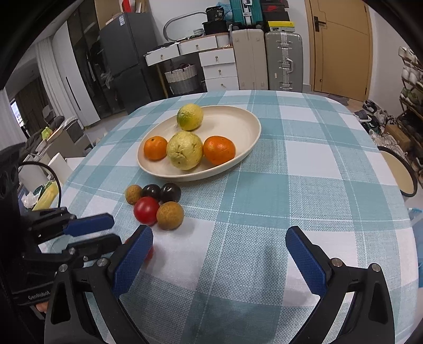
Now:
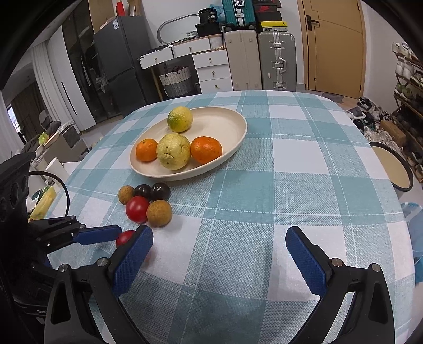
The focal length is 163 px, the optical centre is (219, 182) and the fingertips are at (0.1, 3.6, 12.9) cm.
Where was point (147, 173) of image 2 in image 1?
[155, 172]
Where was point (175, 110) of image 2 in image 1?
[185, 107]
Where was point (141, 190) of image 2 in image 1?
[150, 190]
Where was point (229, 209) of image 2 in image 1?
[244, 213]
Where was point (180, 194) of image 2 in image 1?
[191, 196]
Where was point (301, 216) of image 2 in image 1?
[315, 221]
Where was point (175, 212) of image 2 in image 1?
[186, 214]
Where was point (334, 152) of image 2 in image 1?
[345, 157]
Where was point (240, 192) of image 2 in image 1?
[254, 195]
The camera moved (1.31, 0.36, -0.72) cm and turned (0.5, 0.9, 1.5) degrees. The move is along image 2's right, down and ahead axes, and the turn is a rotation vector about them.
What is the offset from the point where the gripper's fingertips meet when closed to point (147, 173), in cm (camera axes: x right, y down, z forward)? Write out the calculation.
Match in image 1: (155, 172)
Lens distortion: small
Corrected for the turn = (155, 172) rotated by (-0.5, -0.9, -1.5) degrees = (152, 175)
Shift in x = 152 - 147 = 5 px, too small to triangulate
Estimated depth ~ 23.1 cm
Right of the camera ~ -11.1 cm
Down from the camera ~ -1.4 cm
Offset = (right, down, depth) - fingertips = (-11.1, -1.4, 23.1) - (0.1, 3.6, 12.9) = (-11.2, -5.0, 10.2) cm
Would closing now pinch that exact spot? no
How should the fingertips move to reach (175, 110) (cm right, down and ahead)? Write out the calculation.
Match in image 1: (185, 107)
Lens distortion: small
Corrected for the turn = (185, 107) rotated by (-0.5, -0.9, -1.5) degrees = (181, 109)
Shift in x = 181 - 175 = 6 px, too small to triangulate
Estimated depth ~ 27.8 cm
Right of the camera ~ -8.3 cm
Down from the camera ~ -13.7 cm
Offset = (right, down, depth) - fingertips = (-8.3, -13.7, 27.8) - (0.1, 3.6, 12.9) = (-8.4, -17.3, 14.9) cm
Would closing now pinch that exact spot? no
